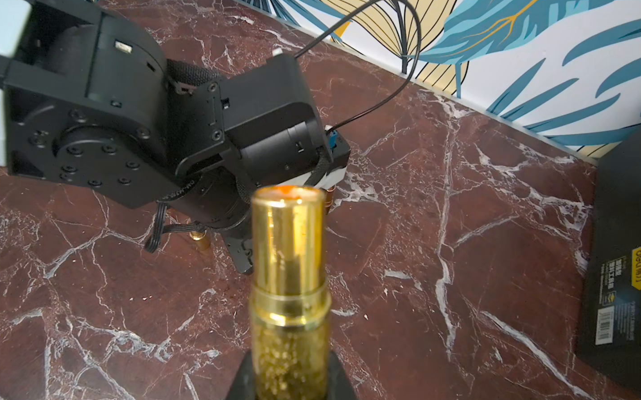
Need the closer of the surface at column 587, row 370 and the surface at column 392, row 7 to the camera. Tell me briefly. The surface at column 587, row 370 is nearer the lens.
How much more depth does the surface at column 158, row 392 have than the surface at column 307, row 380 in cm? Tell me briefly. The surface at column 158, row 392 sits 23.3 cm further back.
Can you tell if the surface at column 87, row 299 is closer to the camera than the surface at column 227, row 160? no
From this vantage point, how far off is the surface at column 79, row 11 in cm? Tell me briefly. Around 13.2 cm.
